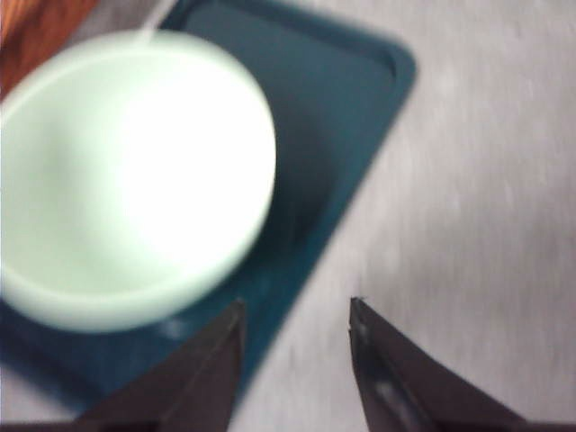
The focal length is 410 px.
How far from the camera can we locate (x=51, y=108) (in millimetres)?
183

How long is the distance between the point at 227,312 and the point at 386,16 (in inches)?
8.69

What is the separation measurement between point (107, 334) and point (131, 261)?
4.3cm

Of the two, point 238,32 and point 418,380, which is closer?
point 418,380

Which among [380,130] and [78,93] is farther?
[380,130]

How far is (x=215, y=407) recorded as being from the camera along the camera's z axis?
0.092 metres

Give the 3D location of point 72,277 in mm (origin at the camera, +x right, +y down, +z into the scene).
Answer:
(-97, 27, 177)

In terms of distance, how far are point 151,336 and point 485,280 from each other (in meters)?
0.170

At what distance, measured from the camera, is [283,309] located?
0.201m

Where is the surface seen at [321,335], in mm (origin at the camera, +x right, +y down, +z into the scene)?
(13, 60, 203)

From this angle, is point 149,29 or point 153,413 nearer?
point 153,413

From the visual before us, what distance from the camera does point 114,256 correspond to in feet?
0.657

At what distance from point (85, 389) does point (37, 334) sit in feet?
0.135

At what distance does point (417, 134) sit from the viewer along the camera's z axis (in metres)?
0.231

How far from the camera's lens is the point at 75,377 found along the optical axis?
202 mm

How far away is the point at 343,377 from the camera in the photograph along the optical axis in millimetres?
196

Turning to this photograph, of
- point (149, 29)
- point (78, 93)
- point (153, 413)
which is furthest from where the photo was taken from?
point (149, 29)

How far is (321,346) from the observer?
20.1 centimetres

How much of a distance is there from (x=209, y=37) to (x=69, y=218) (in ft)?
0.461

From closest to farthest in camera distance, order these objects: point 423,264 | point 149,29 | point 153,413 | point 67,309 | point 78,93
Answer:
point 153,413 < point 67,309 < point 78,93 < point 423,264 < point 149,29

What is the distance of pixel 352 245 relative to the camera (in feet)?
0.706

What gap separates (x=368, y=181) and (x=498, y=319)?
0.309ft

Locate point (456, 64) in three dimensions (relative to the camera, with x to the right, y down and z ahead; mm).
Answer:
(95, -90, 243)
